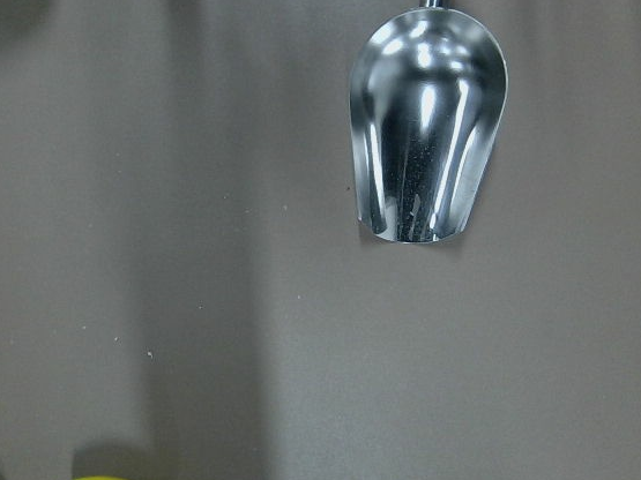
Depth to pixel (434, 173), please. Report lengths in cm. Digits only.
33.9
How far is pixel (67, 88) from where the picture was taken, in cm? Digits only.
37.5
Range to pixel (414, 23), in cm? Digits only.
32.2
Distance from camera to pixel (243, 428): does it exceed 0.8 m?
Nope.
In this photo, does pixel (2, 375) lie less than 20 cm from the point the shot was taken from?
Nope.
